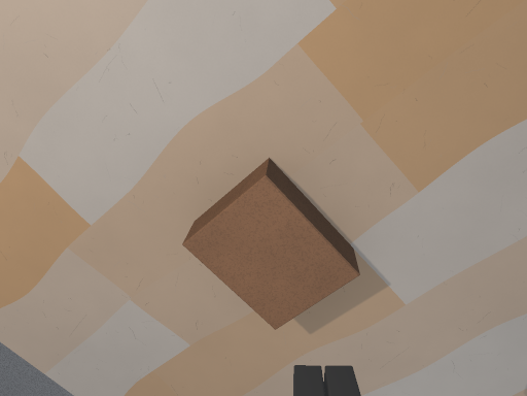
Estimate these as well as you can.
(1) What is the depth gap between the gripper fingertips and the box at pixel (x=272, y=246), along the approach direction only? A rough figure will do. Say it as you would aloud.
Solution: Eleven centimetres.
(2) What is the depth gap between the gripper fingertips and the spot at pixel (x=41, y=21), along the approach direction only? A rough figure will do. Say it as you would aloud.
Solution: Fifteen centimetres.
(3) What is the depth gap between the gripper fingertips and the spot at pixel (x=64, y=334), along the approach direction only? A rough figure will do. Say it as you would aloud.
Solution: Fifteen centimetres.
